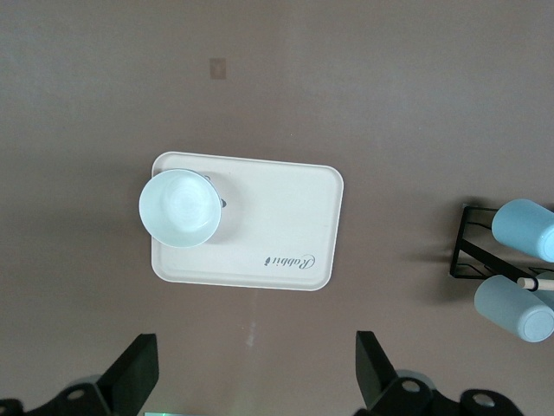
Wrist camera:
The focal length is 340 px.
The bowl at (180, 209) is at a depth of 53.3 cm.
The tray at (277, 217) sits 40.2 cm from the gripper's fingertips.
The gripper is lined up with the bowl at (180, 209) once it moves 14.8 cm left and 3.4 cm up.
